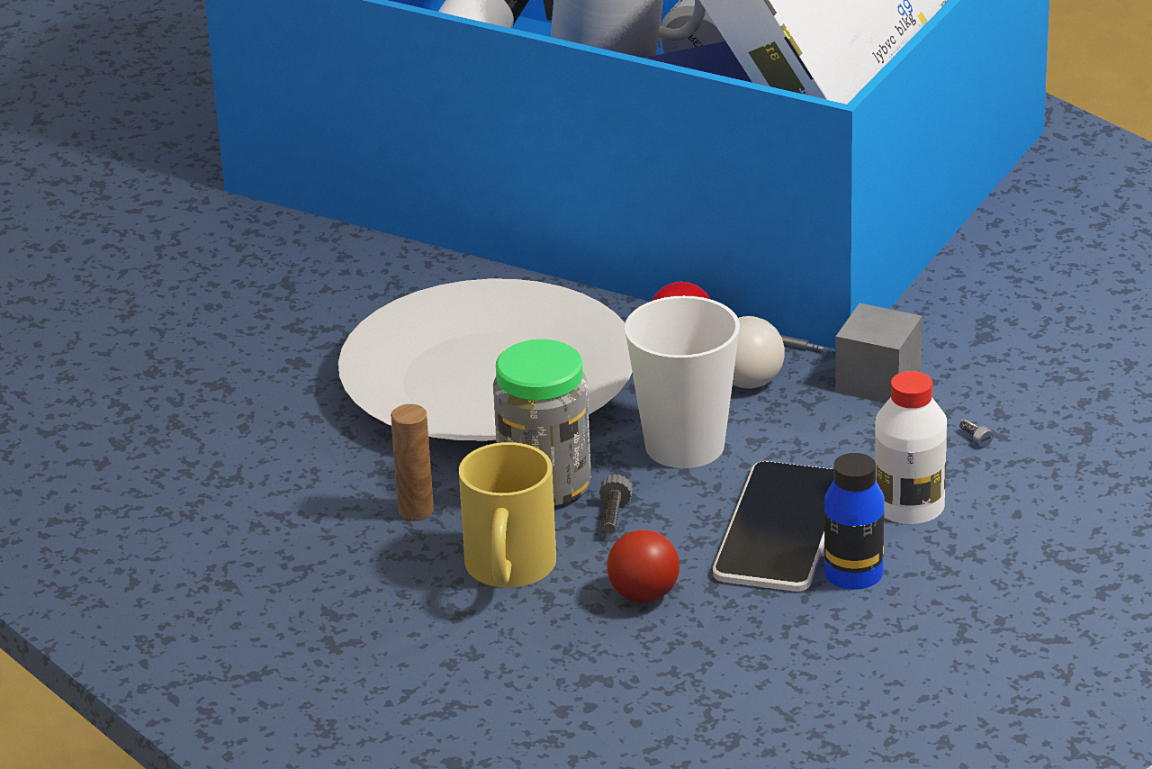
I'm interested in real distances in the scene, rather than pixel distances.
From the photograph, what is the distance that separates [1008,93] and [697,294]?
0.376 metres

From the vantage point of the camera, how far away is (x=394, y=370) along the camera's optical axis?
2.796 metres

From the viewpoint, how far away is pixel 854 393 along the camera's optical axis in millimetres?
2752

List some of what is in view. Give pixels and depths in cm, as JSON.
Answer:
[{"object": "bottle", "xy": [854, 524], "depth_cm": 251.1}, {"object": "cube", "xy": [876, 351], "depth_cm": 272.2}]

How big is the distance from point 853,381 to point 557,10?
0.418 metres

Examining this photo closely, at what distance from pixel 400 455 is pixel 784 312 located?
38.2cm

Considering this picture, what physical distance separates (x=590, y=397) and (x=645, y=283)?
0.170 meters

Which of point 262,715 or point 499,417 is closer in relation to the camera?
point 262,715

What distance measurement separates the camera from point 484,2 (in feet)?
9.717

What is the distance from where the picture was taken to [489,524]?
2.532 meters

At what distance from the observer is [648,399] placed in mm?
2650

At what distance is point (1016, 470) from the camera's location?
104.77 inches

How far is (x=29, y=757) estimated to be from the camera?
3397 mm

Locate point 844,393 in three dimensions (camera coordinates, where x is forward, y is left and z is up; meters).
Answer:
(2.756, -0.211, -0.007)

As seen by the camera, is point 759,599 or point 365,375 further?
point 365,375

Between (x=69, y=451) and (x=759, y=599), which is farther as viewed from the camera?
(x=69, y=451)

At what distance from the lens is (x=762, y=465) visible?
2665 millimetres

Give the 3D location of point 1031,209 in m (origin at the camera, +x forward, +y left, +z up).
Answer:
(2.984, -0.387, 0.149)
